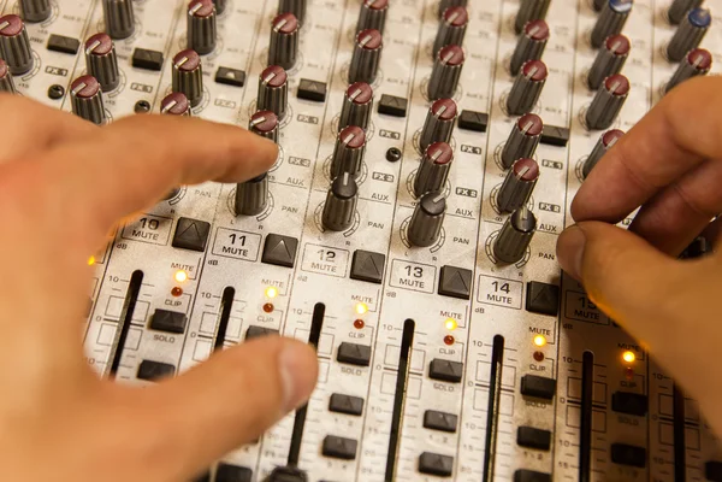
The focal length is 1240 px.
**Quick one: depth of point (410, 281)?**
13.4 in.

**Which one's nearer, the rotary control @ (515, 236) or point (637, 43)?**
The rotary control @ (515, 236).

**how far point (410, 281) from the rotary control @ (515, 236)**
1.2 in.

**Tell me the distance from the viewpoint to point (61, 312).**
10.8 in.

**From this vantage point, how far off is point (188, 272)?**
13.2 in.

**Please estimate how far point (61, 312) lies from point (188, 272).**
2.5 in.

